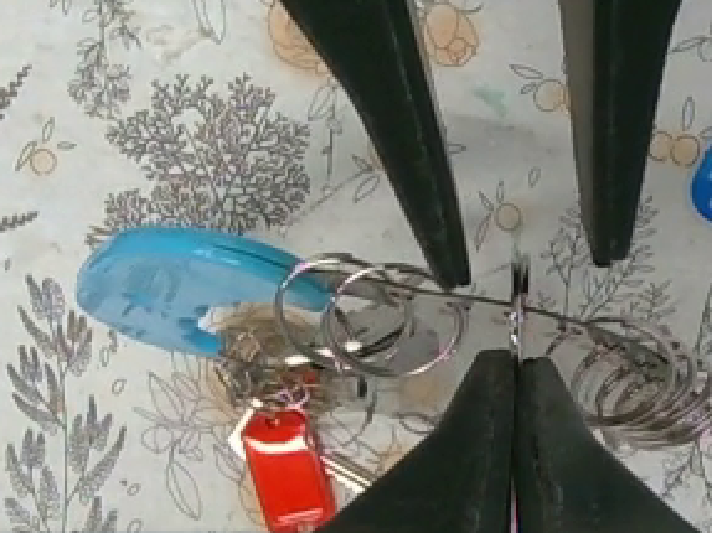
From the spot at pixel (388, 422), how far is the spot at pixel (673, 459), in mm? 94 mm
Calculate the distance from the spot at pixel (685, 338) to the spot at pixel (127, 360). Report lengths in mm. 175 mm
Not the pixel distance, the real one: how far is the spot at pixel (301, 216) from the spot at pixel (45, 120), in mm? 79 mm
